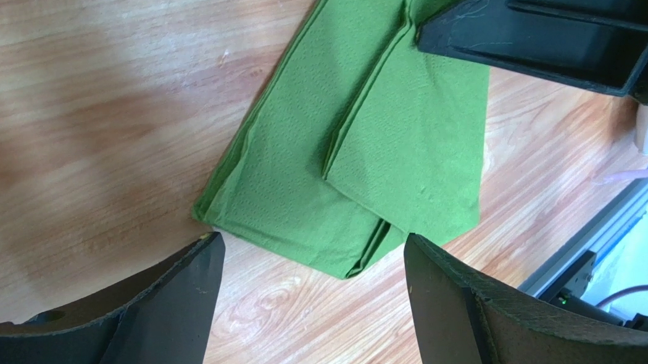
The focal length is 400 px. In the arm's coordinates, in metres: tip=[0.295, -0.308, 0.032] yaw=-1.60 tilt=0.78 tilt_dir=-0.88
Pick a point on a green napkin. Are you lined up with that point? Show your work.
Green napkin: at (269, 201)
Where the gripper would land if it went straight down: (277, 218)
Error right in the image ≈ -0.004 m
Error up in the image ≈ 0.009 m
Image right, in the arm's axes = (cos(yaw), sin(yaw)) = (cos(-1.60), sin(-1.60)) = (-0.029, -1.000)
Image up, in the arm's axes = (-sin(yaw), cos(yaw)) = (1.000, -0.029)
Move = error right × image right + error up × image up = -0.004 × (-0.029, -1.000) + 0.009 × (1.000, -0.029) = (0.009, 0.004) m
Target = tip + move = (0.295, -0.308) + (0.009, 0.004) = (0.304, -0.304) m
Length of the move = √(0.009² + 0.004²) = 0.010 m
Lined up (within 0.02 m)? 0.010 < 0.02, so yes
